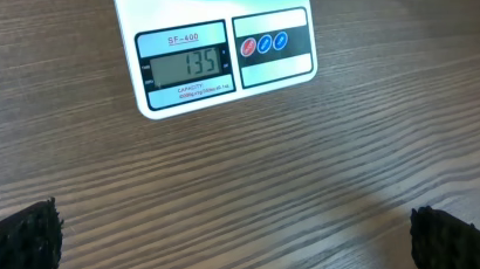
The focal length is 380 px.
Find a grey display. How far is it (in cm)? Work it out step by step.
Position in the image: (183, 67)
Edge pixels: (152, 74), (219, 59)
Apparent span = sqrt((219 - 152)^2 + (74 - 59)^2) = 69 px
True span: about 5.1 cm
Depth = focal length * true span / apparent span = 380 * 5.1 / 69 = 28.1 cm
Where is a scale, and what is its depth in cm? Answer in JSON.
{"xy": [219, 39], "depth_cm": 28.2}
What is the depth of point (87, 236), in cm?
26.3
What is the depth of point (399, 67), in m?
0.381
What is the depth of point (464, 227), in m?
0.082
